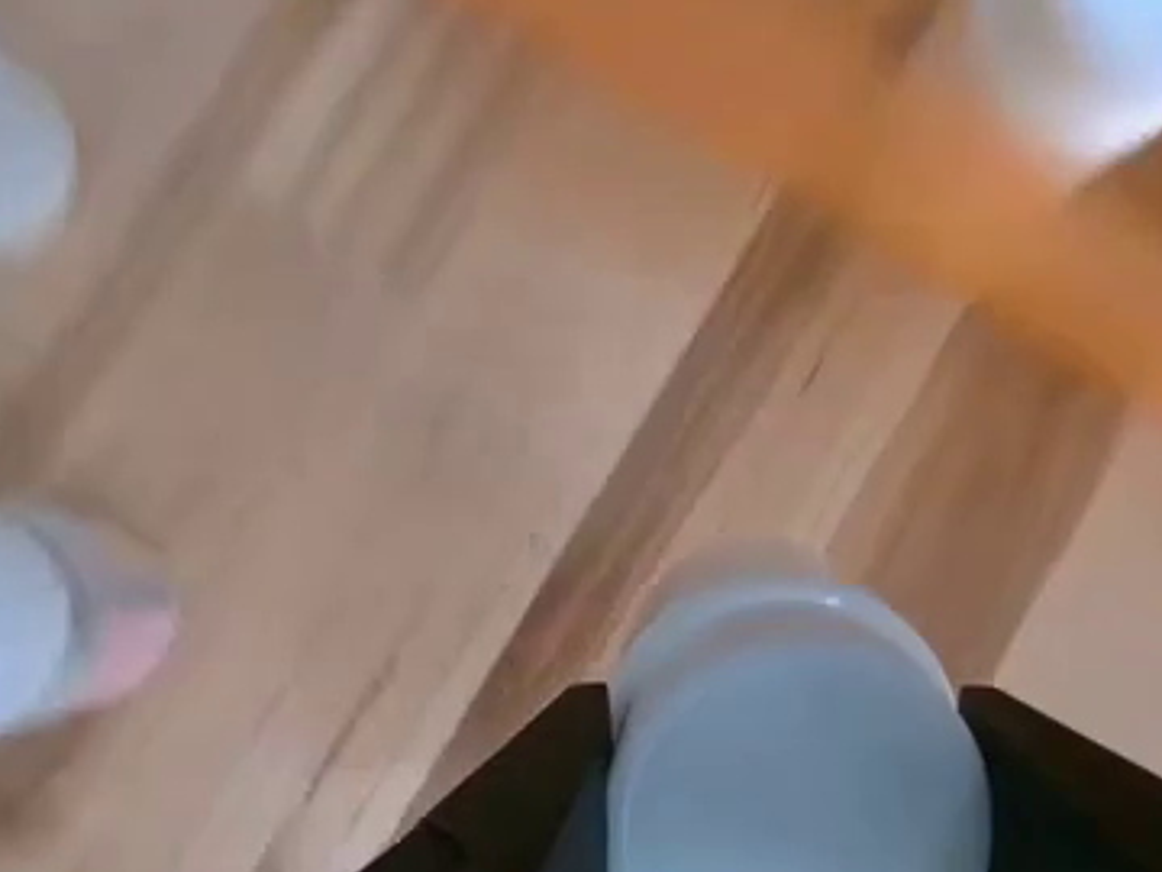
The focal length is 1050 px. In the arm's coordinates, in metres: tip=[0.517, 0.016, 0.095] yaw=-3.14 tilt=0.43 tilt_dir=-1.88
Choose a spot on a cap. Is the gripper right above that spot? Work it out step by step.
Cap: at (795, 786)
Going straight down, the gripper lands at: (800, 727)
Offset right in the image ≈ -0.005 m
Offset up in the image ≈ -0.003 m
Image right, in the arm's axes = (cos(yaw), sin(yaw)) = (cos(-3.14), sin(-3.14)) = (-1.000, -0.002)
Image up, in the arm's axes = (-sin(yaw), cos(yaw)) = (0.002, -1.000)
Move = offset right × image right + offset up × image up = -0.005 × (-1.000, -0.002) + (-0.003) × (0.002, -1.000) = (0.005, 0.003) m
Goal = tip + move = (0.517, 0.016) + (0.005, 0.003) = (0.522, 0.019) m
Distance to move = √(0.005² + 0.003²) = 0.006 m
Lined up (within 0.02 m)? 0.006 < 0.02, so yes
